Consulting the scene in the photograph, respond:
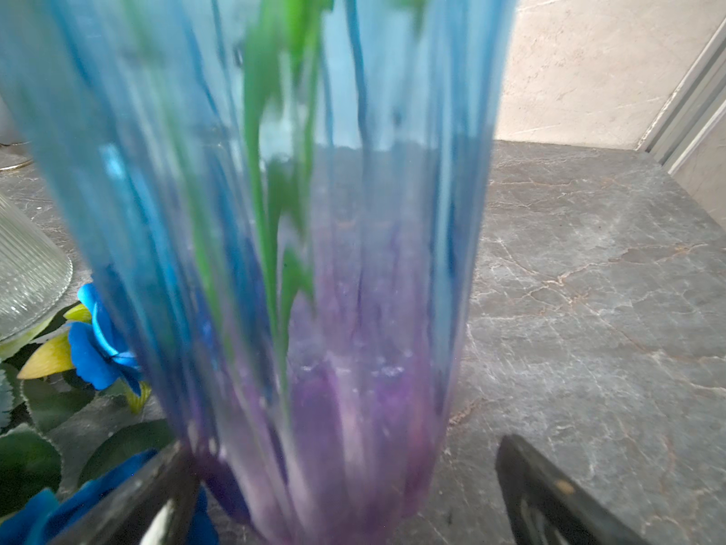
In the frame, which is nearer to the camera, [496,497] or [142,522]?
[142,522]

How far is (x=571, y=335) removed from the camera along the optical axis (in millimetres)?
205

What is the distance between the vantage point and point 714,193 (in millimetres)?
345

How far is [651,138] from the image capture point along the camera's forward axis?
1.281ft

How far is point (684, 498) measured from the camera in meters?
0.149

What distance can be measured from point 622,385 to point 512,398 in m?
0.069

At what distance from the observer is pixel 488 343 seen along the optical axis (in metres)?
0.199

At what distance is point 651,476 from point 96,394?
289 mm

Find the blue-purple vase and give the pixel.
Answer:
[287, 235]

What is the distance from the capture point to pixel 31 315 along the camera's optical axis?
7.61 inches

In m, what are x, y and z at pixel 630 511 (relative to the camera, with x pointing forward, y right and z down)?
(0.145, 0.124, 0.103)

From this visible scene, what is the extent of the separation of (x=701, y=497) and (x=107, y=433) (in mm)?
295

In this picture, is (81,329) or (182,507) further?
(81,329)

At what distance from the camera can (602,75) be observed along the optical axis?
0.359 metres

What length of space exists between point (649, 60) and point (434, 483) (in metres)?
0.464

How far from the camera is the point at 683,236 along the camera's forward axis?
0.275 meters

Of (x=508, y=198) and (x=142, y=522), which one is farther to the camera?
(x=508, y=198)

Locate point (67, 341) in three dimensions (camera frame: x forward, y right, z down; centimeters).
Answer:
(13.9, -13.9, 3.0)
